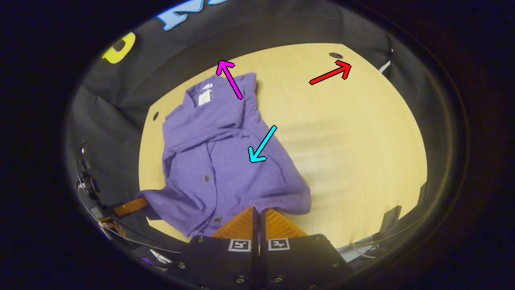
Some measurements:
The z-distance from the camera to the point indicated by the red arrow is 27.3cm.
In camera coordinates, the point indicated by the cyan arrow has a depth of 27.3cm.
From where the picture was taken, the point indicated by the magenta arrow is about 46.5cm away.
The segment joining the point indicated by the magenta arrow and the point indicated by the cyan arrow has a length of 54.8cm.
